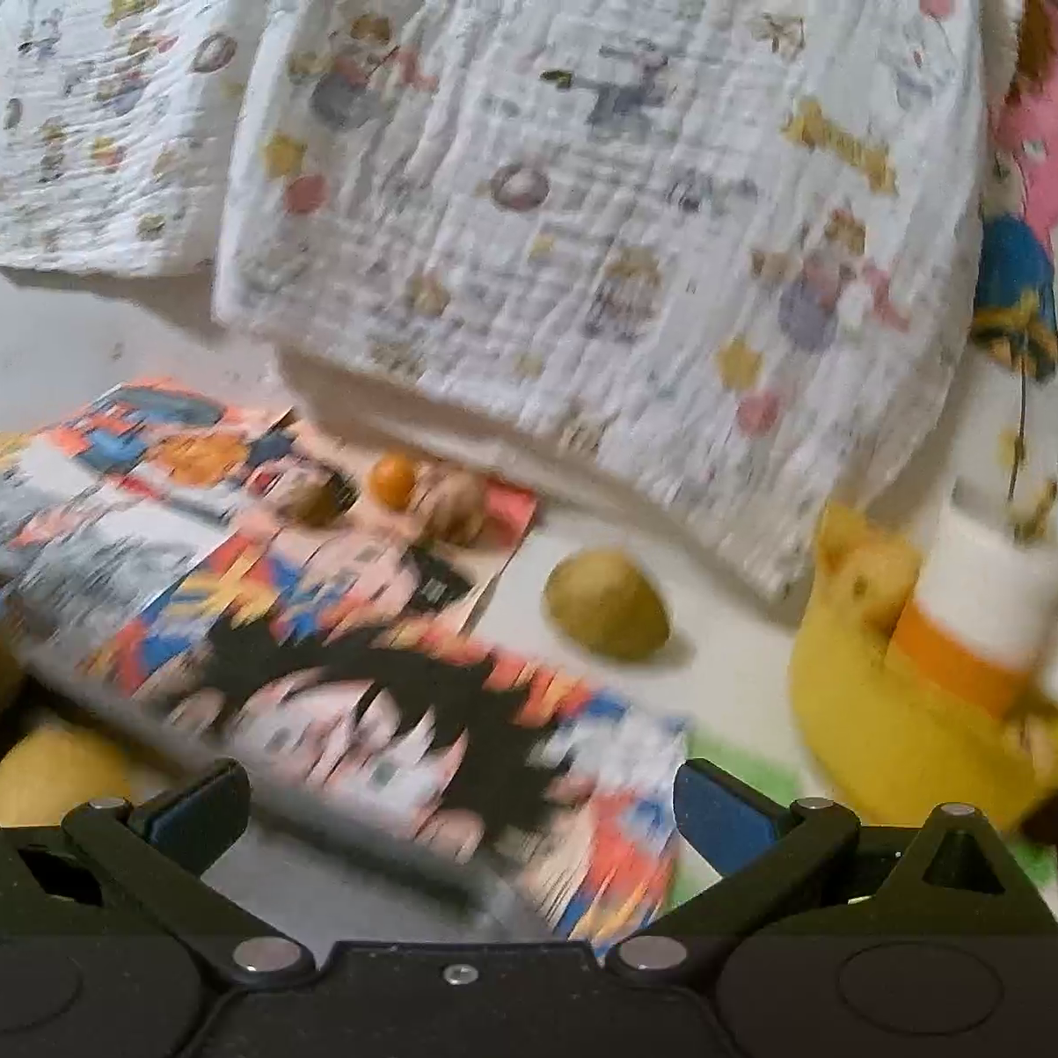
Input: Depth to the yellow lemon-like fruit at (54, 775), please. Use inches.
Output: It's roughly 6.3 in from the lens.
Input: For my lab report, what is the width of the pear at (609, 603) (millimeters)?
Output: Something like 74 mm.
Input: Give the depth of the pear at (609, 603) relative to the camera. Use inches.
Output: About 12.8 in from the camera.
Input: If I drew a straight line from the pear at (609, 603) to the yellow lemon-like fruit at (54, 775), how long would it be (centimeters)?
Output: Close to 25.9 cm.
